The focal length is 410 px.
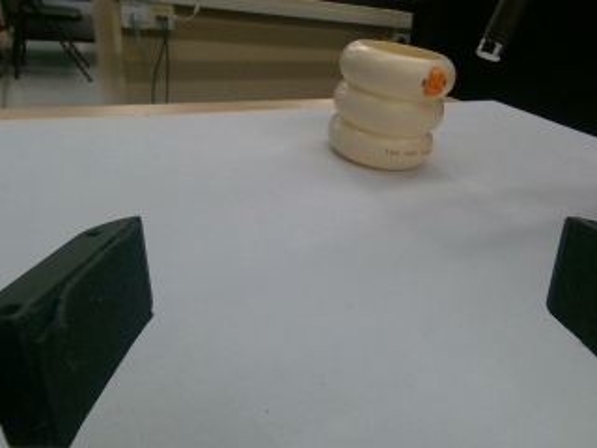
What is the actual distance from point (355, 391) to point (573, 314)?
10.5 centimetres

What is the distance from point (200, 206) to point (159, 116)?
0.19 metres

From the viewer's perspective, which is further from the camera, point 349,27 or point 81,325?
point 349,27

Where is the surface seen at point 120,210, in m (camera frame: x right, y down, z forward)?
(-0.115, -0.009, 0.264)

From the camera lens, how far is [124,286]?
0.08 metres

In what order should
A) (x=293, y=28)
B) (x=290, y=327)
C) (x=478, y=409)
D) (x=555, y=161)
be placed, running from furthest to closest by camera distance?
(x=293, y=28)
(x=555, y=161)
(x=290, y=327)
(x=478, y=409)

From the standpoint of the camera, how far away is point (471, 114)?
0.60m

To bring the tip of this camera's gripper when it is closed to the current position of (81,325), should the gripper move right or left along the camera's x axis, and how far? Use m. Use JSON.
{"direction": "left", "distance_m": 0.048}

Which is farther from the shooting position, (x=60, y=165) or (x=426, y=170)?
(x=426, y=170)

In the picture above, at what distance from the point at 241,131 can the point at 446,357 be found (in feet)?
0.99

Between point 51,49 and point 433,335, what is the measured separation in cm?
408.1

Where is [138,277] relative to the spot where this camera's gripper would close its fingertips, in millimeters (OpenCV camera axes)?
(-46, 9, -24)

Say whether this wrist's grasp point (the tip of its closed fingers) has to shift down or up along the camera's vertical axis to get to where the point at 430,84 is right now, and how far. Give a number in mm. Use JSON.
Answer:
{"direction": "up", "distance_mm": 115}

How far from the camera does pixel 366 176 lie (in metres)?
0.36

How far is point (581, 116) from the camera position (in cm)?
86.4

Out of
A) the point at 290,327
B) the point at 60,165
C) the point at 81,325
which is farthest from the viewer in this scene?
the point at 60,165

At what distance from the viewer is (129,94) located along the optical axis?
1.50 metres

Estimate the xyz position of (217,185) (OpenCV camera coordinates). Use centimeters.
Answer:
(-6.2, -2.9, 31.0)

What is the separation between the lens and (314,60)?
172.1 centimetres

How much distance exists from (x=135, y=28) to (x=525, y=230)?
4.819 ft

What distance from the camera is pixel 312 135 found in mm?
432

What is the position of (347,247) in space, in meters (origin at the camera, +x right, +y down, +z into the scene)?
(0.032, 0.015, 0.261)

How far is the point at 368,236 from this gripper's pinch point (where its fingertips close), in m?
0.17

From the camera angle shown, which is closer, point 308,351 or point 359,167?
point 308,351

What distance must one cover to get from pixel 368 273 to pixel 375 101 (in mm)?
171

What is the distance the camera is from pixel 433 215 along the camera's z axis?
0.32m

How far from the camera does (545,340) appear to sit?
210 mm
